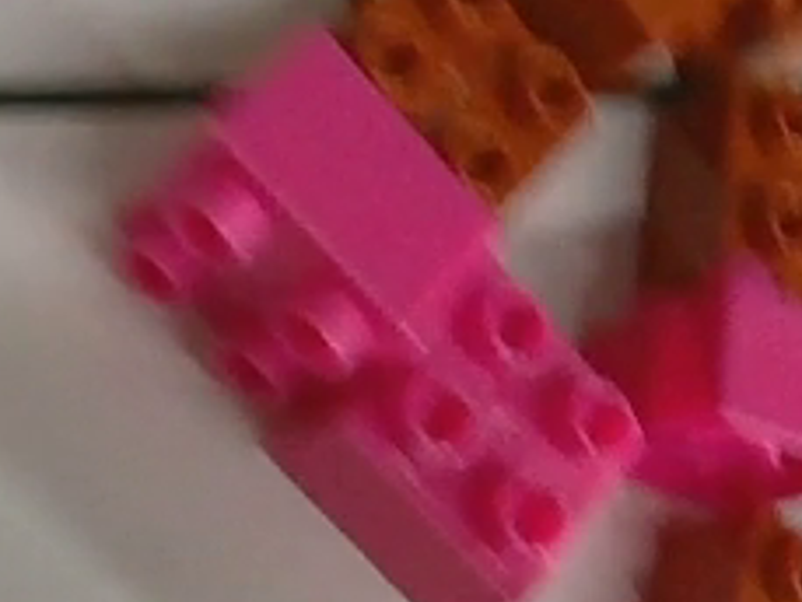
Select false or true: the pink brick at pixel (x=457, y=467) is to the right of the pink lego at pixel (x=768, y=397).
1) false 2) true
1

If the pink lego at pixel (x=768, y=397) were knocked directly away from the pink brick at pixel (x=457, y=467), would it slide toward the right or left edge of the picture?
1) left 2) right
2

